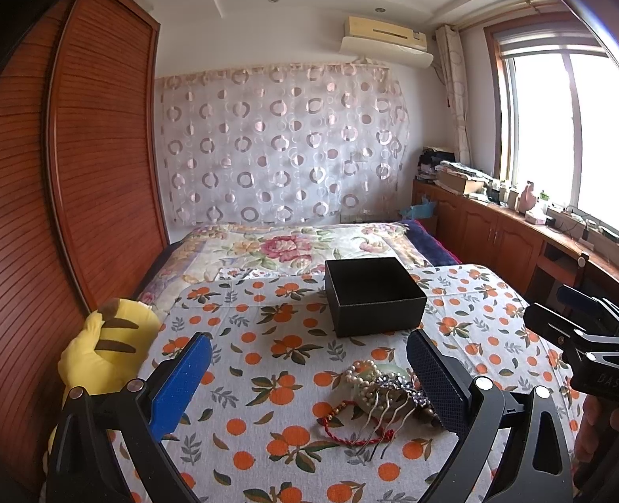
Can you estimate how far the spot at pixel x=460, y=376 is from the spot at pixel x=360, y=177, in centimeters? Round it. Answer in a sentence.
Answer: The spot at pixel x=360, y=177 and the spot at pixel x=460, y=376 sit about 226 centimeters from each other.
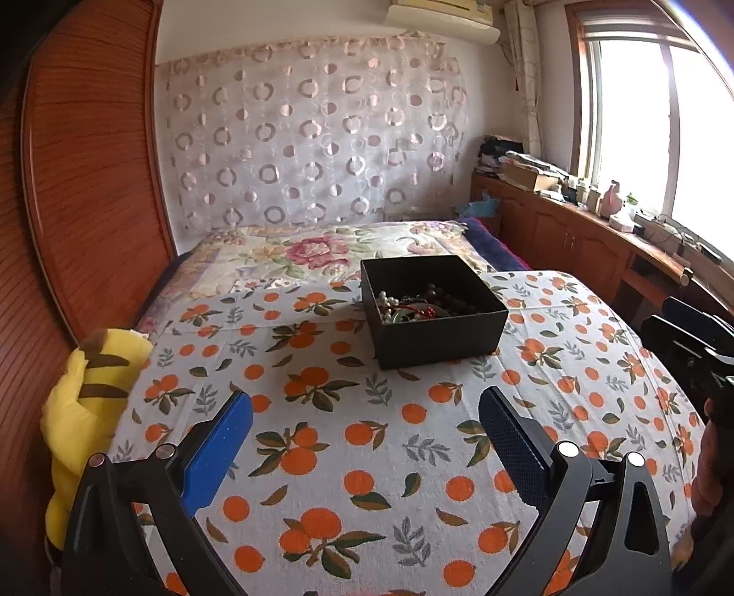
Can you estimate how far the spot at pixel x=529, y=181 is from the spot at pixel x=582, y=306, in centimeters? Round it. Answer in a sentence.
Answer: The spot at pixel x=582, y=306 and the spot at pixel x=529, y=181 sit about 156 centimeters from each other.
